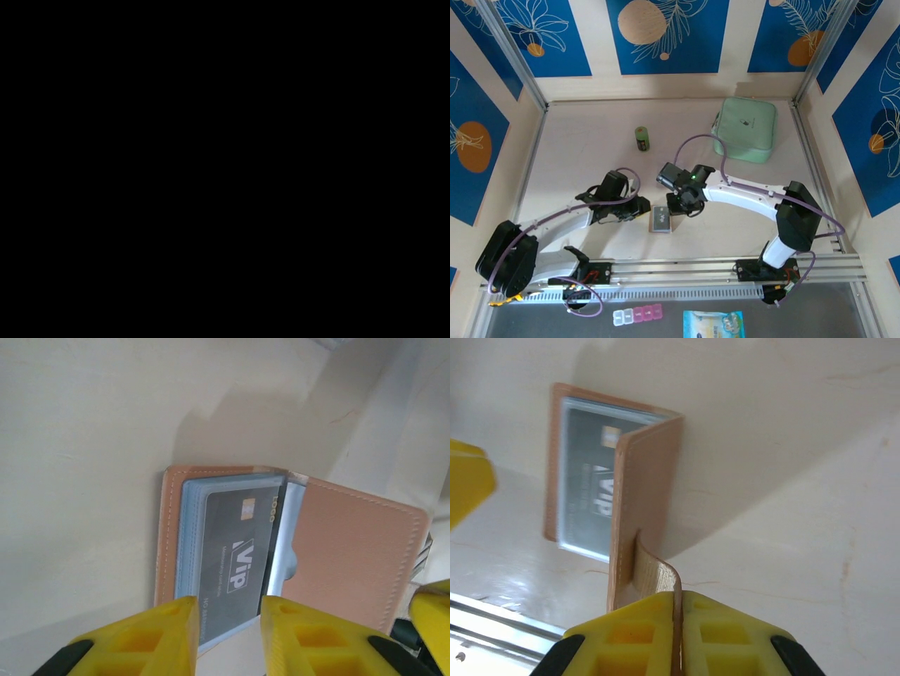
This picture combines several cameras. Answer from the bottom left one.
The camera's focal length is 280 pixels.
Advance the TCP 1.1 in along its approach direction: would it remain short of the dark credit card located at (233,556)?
Yes
